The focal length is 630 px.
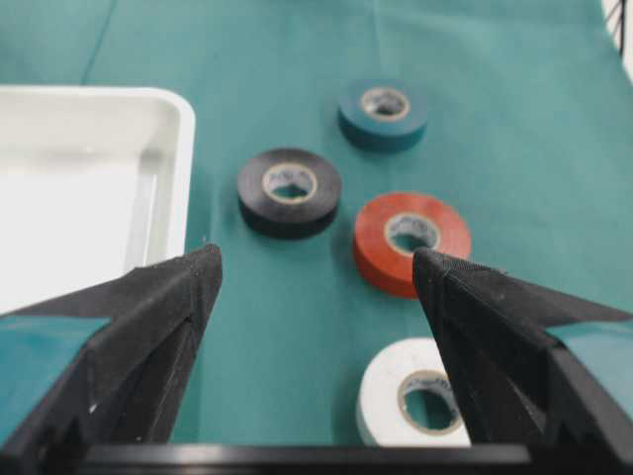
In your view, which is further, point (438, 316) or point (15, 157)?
point (15, 157)

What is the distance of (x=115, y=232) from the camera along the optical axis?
1.336 ft

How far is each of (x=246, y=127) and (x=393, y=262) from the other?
17.4cm

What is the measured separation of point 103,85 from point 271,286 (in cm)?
23.6

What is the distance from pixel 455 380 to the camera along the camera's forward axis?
14.1 cm

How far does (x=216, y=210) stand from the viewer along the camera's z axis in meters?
0.429

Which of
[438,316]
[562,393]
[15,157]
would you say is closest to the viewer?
[562,393]

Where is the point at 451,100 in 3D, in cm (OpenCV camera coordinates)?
(12.3, -11.2, 53.3)

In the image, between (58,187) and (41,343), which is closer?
(41,343)

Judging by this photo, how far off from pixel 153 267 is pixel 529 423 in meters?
0.084

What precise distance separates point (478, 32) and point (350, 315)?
0.360m

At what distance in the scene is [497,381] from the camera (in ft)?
0.422

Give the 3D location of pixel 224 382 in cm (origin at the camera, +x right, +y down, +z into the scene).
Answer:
(-4.5, 8.2, 34.7)

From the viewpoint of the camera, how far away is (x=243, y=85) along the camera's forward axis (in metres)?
0.521

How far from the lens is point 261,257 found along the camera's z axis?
0.406 meters

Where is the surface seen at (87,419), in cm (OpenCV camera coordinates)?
(-3.3, 2.8, 9.6)

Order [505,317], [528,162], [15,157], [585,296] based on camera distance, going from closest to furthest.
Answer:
1. [505,317]
2. [585,296]
3. [15,157]
4. [528,162]

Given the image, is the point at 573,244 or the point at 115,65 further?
the point at 115,65

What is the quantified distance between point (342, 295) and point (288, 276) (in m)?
0.036

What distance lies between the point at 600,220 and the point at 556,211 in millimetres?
33

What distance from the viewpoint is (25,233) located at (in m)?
0.400

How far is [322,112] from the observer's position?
0.507 m

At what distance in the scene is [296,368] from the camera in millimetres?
356
